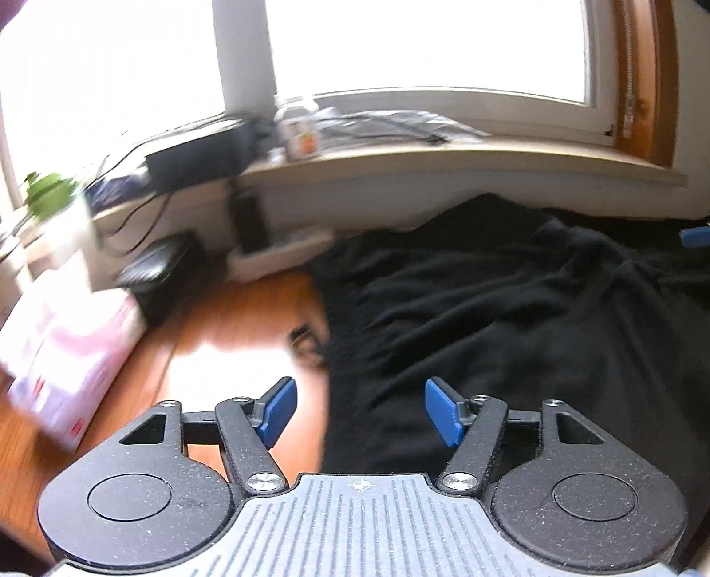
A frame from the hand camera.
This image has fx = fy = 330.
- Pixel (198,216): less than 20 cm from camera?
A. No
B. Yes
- A
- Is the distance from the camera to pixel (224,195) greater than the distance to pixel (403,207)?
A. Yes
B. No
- B
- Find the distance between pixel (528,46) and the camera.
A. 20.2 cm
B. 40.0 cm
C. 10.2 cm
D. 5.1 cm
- B
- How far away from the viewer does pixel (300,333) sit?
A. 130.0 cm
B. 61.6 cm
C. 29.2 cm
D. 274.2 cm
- C
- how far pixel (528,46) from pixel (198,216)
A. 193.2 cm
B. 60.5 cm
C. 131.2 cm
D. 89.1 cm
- B
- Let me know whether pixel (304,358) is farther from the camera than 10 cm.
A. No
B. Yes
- B
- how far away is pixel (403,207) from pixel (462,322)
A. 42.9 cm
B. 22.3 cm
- B
